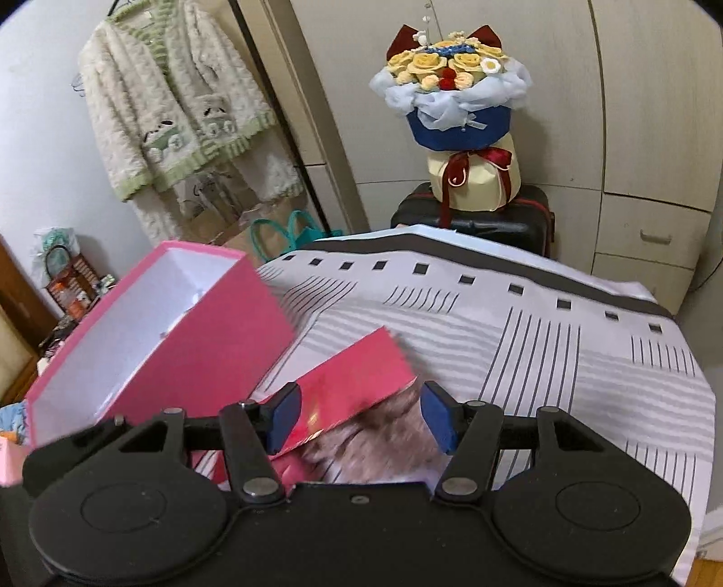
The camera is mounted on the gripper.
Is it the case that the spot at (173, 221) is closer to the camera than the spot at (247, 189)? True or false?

True.

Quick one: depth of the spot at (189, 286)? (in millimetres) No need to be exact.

434

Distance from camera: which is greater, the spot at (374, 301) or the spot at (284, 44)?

spot at (284, 44)

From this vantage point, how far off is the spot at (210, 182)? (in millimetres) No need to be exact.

1389

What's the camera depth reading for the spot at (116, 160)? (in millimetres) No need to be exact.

685

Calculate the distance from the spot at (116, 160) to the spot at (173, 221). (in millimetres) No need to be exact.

291

